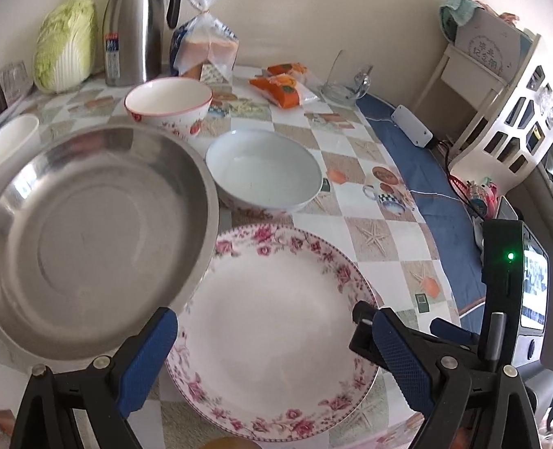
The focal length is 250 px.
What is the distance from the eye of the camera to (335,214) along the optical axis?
0.30 meters

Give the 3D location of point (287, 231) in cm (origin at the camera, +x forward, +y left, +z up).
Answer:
(22.9, -1.0, -0.6)

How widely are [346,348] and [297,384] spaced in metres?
0.06

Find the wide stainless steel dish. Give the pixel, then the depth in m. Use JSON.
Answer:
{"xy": [99, 242], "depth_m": 0.173}

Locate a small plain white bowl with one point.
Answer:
(7, 144)

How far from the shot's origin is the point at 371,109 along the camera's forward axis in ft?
1.76

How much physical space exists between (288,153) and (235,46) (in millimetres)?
283

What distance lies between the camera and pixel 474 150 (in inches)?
16.08

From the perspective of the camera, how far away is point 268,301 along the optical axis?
213 mm

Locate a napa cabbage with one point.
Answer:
[67, 47]

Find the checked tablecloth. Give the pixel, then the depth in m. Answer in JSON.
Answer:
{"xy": [376, 242], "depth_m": 0.287}

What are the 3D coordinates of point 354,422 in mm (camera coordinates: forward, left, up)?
(160, -70, -172)

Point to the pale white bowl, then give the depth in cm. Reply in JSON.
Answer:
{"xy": [264, 171], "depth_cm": 27.8}

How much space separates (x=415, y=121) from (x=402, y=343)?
0.58 m

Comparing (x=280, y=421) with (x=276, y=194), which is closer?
(x=280, y=421)

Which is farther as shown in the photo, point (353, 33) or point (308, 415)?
point (353, 33)

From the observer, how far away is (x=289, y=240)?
0.23 meters

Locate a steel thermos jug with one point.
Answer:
(138, 30)

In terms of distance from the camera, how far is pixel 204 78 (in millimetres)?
408

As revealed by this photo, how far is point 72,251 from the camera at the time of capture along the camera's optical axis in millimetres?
160

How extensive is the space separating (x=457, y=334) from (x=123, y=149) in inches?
14.50

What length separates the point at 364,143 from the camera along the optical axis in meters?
0.42

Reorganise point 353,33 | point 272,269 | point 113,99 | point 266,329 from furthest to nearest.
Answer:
point 353,33
point 113,99
point 272,269
point 266,329
